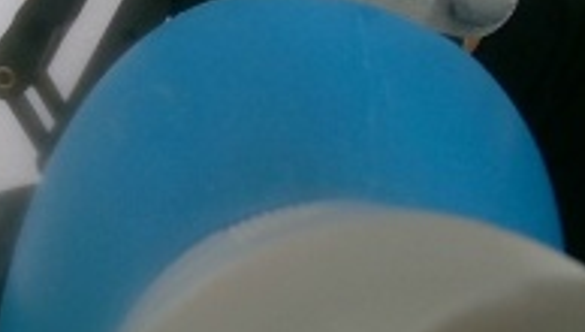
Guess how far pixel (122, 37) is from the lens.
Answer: 13.5 cm
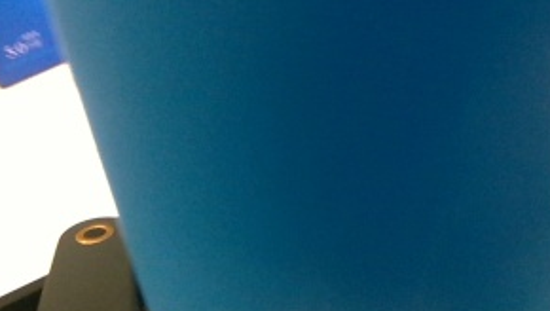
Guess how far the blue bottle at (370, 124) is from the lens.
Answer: 4.2 cm
